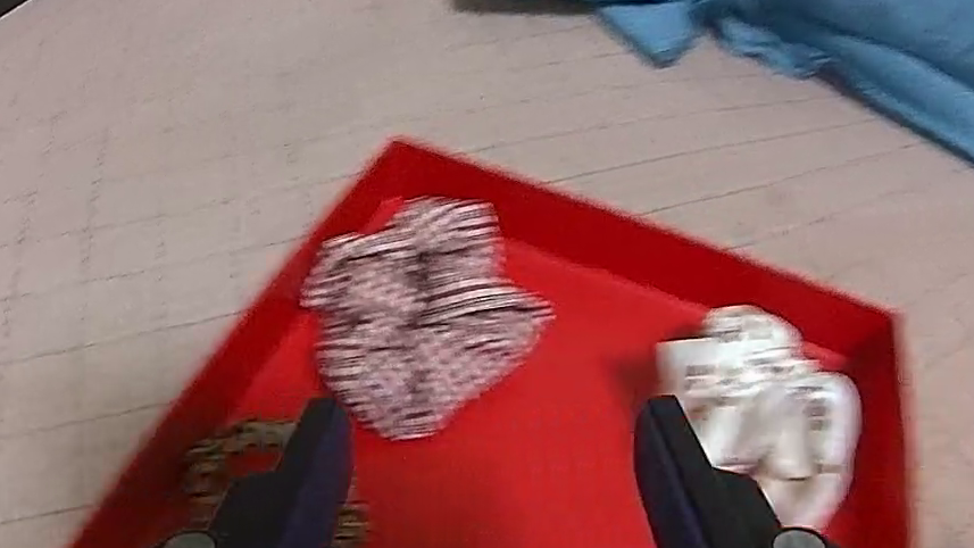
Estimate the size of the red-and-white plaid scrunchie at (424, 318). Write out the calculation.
Real size ~ 7.1 cm
Opposite edges: (369, 232), (469, 402)
Apparent size = sqrt((469 - 369)**2 + (402 - 232)**2) = 197 px
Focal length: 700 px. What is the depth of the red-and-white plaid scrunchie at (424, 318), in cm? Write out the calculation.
Depth = focal length * real size / apparent size = 700 * 7.1 / 197 = 25.2 cm
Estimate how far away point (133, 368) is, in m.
0.23
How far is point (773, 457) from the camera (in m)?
0.20
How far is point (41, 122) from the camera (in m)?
0.34
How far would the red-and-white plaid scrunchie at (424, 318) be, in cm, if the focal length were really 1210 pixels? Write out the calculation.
Depth = focal length * real size / apparent size = 1210 * 7.1 / 197 = 43.6 cm
